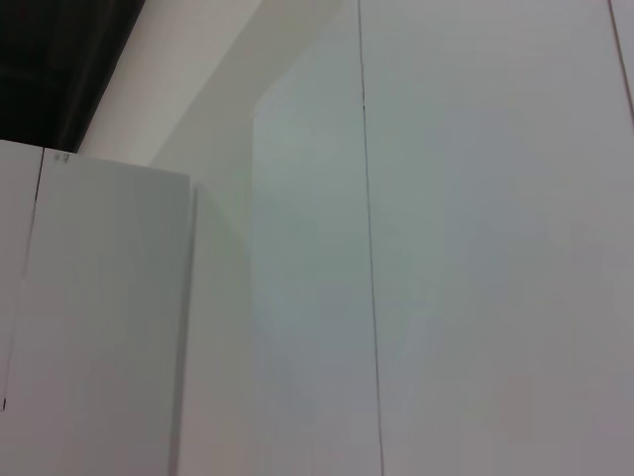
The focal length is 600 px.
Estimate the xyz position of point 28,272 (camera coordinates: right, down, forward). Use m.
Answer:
(-0.632, 0.069, 1.296)

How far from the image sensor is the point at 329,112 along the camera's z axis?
3.177 feet

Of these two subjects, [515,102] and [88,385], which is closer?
[515,102]

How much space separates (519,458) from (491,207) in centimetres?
25.2

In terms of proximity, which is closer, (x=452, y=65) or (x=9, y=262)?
(x=452, y=65)

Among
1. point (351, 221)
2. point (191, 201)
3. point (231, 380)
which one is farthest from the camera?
point (191, 201)

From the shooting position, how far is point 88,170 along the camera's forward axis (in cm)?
139.9

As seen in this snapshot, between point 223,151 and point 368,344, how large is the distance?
719 millimetres

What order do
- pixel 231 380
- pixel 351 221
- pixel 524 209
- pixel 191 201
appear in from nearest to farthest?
pixel 524 209 < pixel 351 221 < pixel 231 380 < pixel 191 201

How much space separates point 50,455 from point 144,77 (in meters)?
1.38

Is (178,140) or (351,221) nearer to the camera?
(351,221)

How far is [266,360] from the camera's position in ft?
3.40

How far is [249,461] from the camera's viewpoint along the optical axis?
1040 mm

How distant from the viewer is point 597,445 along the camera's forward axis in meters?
0.51

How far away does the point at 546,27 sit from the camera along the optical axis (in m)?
0.62

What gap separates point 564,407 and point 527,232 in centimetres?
16.8

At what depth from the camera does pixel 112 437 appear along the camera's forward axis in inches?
51.04

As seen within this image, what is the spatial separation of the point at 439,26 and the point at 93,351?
3.269ft

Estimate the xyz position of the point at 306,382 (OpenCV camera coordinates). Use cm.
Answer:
(-2.6, 21.7, 91.5)

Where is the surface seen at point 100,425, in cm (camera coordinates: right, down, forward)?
(-47.6, 39.7, 129.2)

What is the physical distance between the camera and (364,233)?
838 mm

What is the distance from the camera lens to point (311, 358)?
913mm

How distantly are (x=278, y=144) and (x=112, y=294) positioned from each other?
552 millimetres
